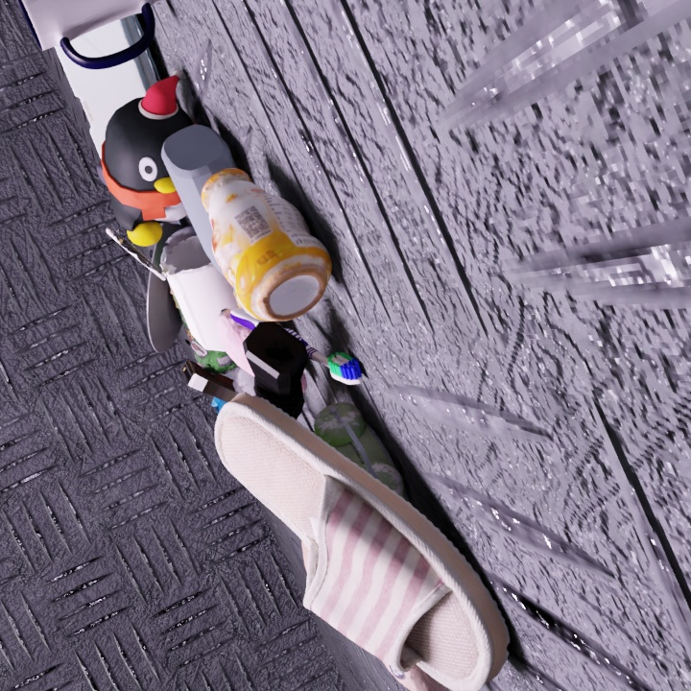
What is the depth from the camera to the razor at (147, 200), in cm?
90.5
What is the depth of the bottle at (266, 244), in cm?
55.5
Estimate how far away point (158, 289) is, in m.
1.013
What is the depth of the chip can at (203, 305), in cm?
100.0
